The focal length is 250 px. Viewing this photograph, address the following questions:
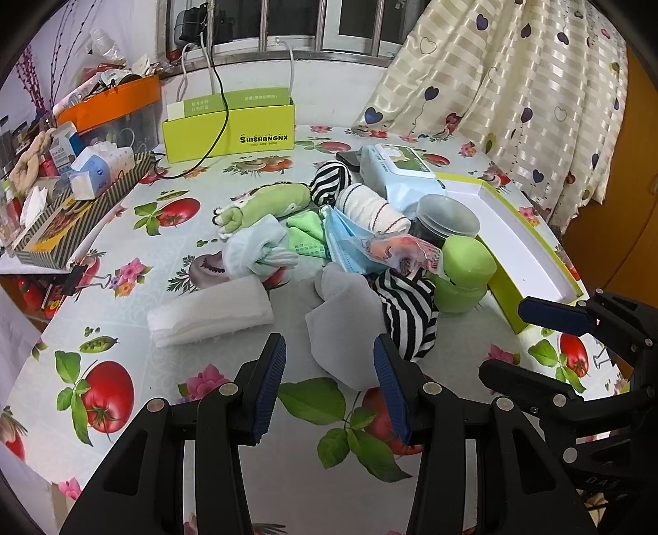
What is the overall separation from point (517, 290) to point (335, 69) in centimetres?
61.6

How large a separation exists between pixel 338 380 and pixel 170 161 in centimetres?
52.0

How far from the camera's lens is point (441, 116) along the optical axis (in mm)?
537

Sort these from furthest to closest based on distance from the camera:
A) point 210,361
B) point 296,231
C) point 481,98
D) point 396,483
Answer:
point 481,98, point 296,231, point 210,361, point 396,483

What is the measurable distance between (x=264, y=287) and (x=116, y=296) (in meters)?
0.169

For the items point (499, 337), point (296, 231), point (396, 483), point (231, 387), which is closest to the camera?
point (231, 387)

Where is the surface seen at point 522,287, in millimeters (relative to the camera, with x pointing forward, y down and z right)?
(248, 14, 245)

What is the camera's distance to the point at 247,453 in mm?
130

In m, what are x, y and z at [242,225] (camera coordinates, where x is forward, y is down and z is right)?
(0.217, -0.046, -0.077)

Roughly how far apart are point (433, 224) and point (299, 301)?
14.3 cm

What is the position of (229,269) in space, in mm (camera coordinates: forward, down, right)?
(212, -6, -87)

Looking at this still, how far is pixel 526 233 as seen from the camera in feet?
1.009

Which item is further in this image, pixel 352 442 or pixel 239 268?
pixel 239 268

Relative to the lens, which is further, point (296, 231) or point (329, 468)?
point (296, 231)

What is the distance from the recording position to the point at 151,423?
0.178ft

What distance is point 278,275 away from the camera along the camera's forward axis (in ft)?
0.771

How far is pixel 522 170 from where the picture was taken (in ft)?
2.093

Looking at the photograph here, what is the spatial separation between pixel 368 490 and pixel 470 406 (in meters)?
0.107

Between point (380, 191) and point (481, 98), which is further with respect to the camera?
point (481, 98)

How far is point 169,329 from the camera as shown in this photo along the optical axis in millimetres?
160

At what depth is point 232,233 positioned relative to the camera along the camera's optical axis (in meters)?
0.233

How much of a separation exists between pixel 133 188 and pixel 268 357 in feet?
1.497

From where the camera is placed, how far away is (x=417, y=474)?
12.5 centimetres
